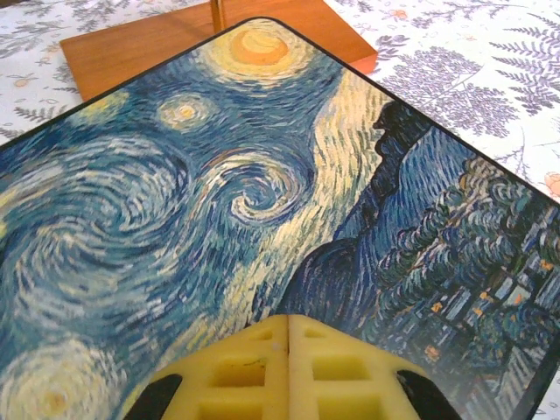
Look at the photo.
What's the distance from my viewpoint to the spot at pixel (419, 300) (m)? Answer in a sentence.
The camera sees the spot at pixel (419, 300) at a depth of 0.10 meters.
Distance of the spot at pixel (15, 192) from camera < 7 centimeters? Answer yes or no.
no
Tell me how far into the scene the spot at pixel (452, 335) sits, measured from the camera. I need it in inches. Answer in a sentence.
From the lens, the spot at pixel (452, 335) is about 4 inches away.
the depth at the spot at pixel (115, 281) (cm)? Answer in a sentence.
The spot at pixel (115, 281) lies at roughly 10 centimeters from the camera.
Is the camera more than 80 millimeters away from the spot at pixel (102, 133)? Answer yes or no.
yes
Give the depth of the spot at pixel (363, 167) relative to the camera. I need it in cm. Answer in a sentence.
The depth of the spot at pixel (363, 167) is 13 centimeters.
